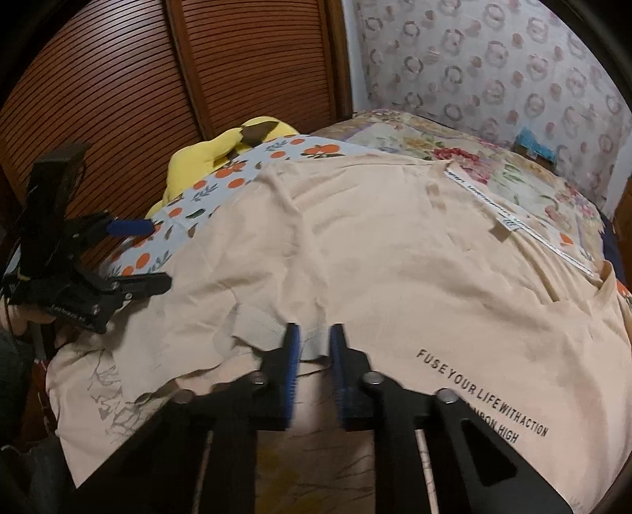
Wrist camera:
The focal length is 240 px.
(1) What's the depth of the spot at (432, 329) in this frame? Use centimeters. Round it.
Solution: Its depth is about 13 cm.
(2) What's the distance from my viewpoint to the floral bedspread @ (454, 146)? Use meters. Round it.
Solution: 0.84 m.
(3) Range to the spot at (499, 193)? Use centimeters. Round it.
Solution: The depth is 61 cm.
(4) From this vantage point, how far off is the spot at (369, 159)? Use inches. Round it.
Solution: Roughly 10 in from the viewpoint.
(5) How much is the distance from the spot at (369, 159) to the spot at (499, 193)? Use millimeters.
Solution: Around 657 mm, point to point.
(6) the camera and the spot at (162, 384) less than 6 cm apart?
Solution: Nope.
